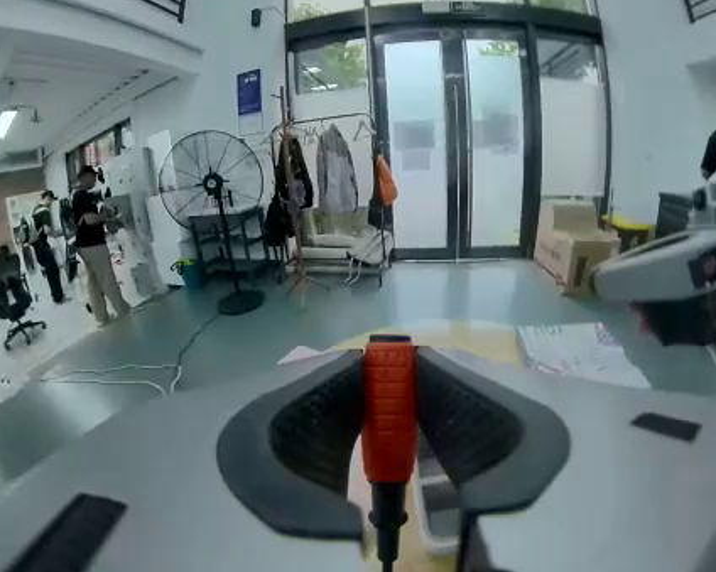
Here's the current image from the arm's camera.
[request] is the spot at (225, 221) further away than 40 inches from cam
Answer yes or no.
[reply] yes
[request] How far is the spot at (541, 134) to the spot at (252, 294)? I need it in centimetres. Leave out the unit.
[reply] 314.9
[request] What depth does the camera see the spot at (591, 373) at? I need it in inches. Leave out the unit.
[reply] 10.8
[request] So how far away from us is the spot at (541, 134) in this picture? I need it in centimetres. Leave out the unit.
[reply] 179.7
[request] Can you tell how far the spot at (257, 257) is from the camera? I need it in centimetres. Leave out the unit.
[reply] 269.6
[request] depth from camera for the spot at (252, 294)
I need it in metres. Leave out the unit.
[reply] 2.253
